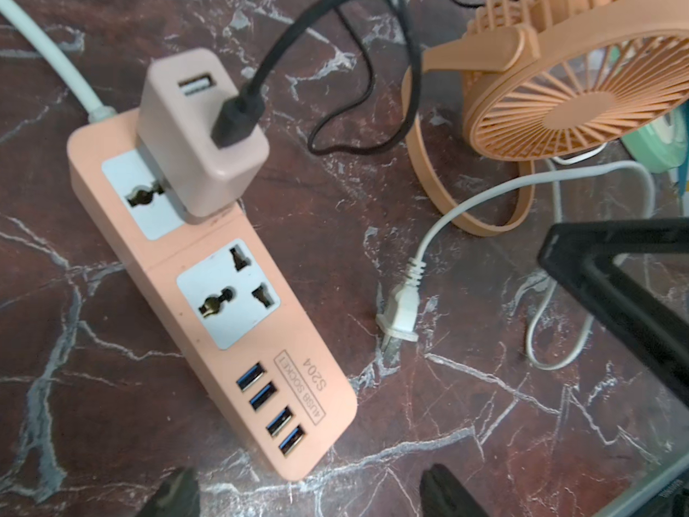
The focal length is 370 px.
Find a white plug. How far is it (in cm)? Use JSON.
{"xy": [399, 315], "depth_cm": 20.3}
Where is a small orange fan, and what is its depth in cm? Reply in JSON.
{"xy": [581, 55], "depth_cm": 18.9}
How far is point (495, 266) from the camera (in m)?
0.29
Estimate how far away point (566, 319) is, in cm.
32.5
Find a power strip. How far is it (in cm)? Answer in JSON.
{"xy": [206, 274], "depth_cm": 15.2}
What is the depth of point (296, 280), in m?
0.21
